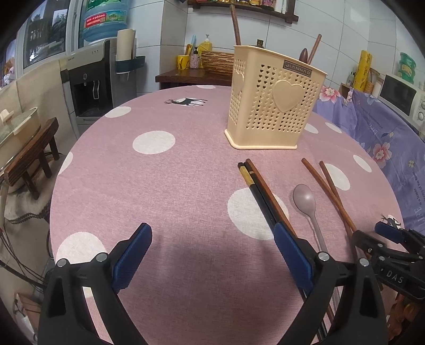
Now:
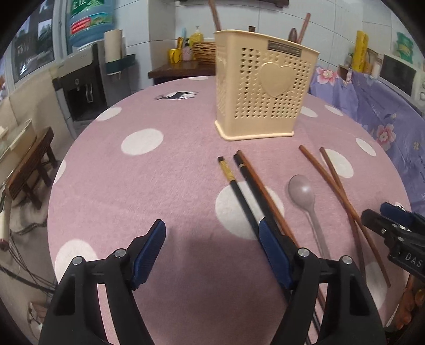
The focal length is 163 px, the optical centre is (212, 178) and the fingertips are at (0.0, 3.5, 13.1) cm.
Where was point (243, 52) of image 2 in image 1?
[261, 69]
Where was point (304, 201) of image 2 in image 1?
[307, 208]
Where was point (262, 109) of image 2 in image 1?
[271, 122]
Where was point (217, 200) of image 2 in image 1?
[228, 202]
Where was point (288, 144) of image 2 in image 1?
[291, 156]
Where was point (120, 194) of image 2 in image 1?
[133, 191]
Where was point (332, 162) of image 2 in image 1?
[331, 176]
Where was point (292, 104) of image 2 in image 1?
[298, 120]
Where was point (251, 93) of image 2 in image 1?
[263, 106]
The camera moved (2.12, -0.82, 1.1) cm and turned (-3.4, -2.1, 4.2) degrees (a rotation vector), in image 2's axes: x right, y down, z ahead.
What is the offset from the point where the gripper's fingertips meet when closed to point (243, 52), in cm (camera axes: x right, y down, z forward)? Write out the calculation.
In image 1: (261, 69)
Lens distortion: too large to triangulate
Depth ≈ 13.9 cm
Right of the camera ≈ 3.4 cm
Down from the camera ≈ -13.9 cm
From the fingertips = (right, down, depth) − fingertips = (3.4, -13.9, 13.9) − (0.0, 3.5, 13.1) = (3.4, -17.4, 0.8) cm
Would closing now pinch that exact spot? no
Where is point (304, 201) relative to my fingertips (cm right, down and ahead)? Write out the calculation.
In image 1: (307, 208)
Lens distortion: too large to triangulate
Depth ≈ 15.5 cm
Right of the camera ≈ 9.9 cm
Down from the camera ≈ 2.6 cm
From the fingertips = (right, down, depth) − fingertips = (9.9, 2.6, 15.5) − (0.0, 3.5, 13.1) = (9.9, -0.9, 2.4) cm
Would closing now pinch that exact spot? no
